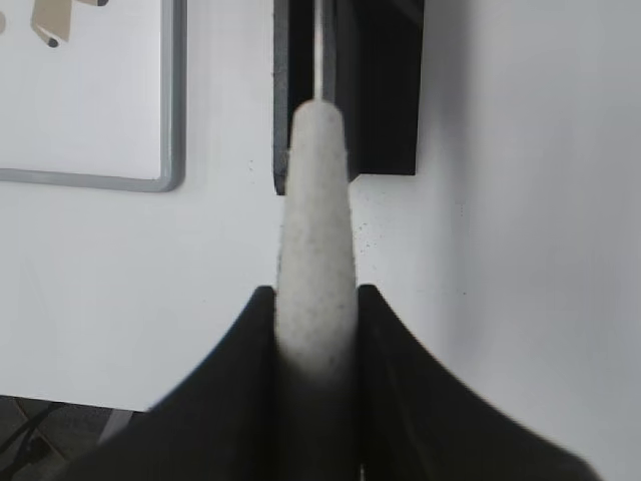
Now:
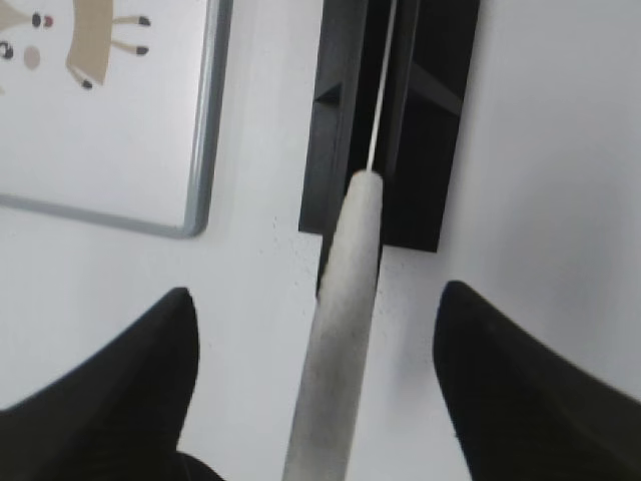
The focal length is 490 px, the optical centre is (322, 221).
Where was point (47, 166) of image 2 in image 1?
[22, 133]
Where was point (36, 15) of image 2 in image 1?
out of view
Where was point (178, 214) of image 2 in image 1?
[155, 169]
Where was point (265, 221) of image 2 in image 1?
[242, 165]
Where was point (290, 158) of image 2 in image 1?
[260, 97]
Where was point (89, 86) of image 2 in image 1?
[55, 44]
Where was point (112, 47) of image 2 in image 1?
[74, 1]
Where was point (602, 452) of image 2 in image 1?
on the gripper
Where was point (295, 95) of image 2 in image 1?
[258, 31]
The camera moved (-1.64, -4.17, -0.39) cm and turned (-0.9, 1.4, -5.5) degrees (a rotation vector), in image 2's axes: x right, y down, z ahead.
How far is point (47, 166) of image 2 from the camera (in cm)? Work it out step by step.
Same point in image 1: (22, 133)
Lens distortion: small
Without the rotation = (22, 133) rotated by (0.9, -1.4, 5.5) degrees = (15, 94)
Disparity in y = 94 - 166 = -72 px
Pixels from centre = 94 - 221 = -127 px
Depth = (focal length * move down - pixels from centre * move ahead) / disparity = (490 * (-4.17) - (-127) * (-0.39)) / (-72) = (-2043.3 - 49.53) / (-72) = -2092.83 / (-72) = 29.1 cm
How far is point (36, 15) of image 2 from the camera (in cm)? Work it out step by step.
Same point in image 1: out of view, so can't triangulate
Depth ≈ 27.6 cm
